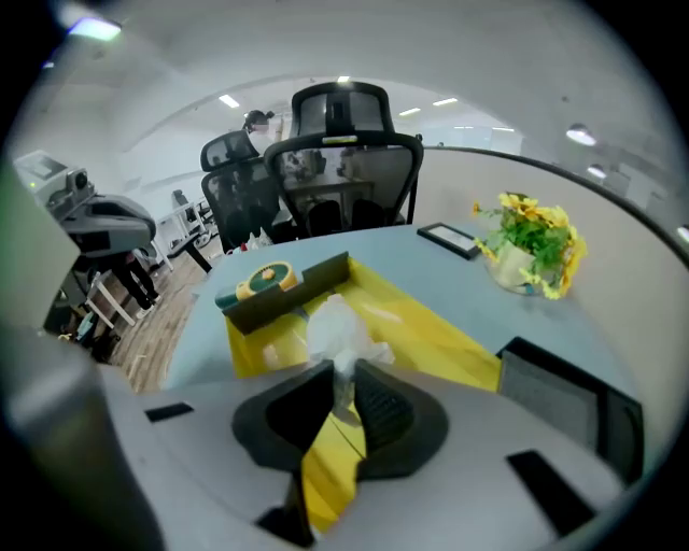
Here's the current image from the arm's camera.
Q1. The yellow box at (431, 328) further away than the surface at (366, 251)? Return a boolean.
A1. false

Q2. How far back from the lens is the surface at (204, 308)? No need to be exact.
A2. 24 cm

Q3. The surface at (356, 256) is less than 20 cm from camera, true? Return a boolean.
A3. false

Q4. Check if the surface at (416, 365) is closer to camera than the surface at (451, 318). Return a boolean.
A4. true

